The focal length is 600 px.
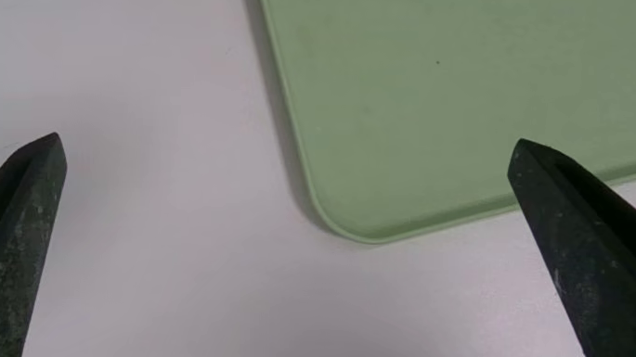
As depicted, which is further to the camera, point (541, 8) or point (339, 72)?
point (541, 8)

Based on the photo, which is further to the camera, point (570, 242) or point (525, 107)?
point (525, 107)

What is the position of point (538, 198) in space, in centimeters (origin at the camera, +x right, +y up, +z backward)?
(4.2, -0.4, -12.2)

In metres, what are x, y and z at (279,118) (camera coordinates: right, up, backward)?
(-0.021, 0.032, -0.320)

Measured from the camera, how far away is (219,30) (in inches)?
12.52

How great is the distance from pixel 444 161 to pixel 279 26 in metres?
0.115

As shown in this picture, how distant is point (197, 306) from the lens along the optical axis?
30.5cm

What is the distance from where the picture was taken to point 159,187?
0.306m

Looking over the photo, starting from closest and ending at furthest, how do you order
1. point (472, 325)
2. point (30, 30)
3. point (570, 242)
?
point (570, 242) → point (30, 30) → point (472, 325)

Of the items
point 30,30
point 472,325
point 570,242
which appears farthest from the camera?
point 472,325

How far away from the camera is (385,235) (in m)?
0.324

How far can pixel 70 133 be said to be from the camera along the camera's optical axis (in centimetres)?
29.9

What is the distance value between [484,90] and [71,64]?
0.223 m

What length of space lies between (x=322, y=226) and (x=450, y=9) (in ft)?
0.456

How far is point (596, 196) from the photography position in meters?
0.110

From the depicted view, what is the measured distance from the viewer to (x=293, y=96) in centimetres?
32.1

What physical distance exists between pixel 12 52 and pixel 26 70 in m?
0.012

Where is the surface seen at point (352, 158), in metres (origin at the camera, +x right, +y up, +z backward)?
(0.017, 0.011, -0.324)

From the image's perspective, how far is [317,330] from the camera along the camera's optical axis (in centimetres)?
31.5

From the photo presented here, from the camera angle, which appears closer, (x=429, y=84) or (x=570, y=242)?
(x=570, y=242)

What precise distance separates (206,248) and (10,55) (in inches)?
5.74

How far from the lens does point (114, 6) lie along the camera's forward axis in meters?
0.309

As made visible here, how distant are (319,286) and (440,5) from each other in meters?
0.167
